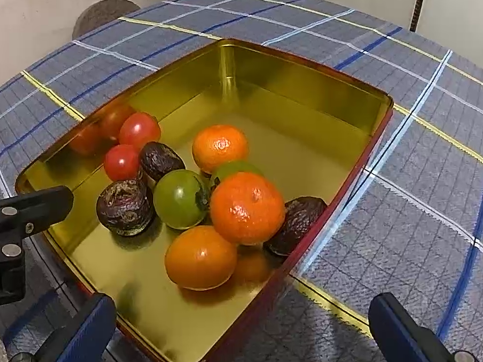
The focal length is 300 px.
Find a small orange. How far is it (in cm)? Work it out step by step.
Pixel: (221, 144)
Opposite edges: (193, 157), (244, 135)
Span in the image = sqrt((244 - 193)**2 + (157 - 135)**2) = 56 px
True span ~ 3.8 cm
Depth = focal length * true span / span in the image = 300 * 3.8 / 56 = 20.4 cm
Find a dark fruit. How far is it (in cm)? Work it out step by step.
Pixel: (303, 210)
Opposite edges: (270, 251), (313, 197)
Span in the image = sqrt((313 - 270)**2 + (251 - 197)**2) = 69 px
True span ~ 3.9 cm
Depth = focal length * true span / span in the image = 300 * 3.9 / 69 = 17.0 cm
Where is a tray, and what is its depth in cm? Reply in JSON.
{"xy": [311, 122], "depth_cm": 25.6}
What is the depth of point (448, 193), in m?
0.208
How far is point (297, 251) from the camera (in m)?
0.131
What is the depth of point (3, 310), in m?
0.154
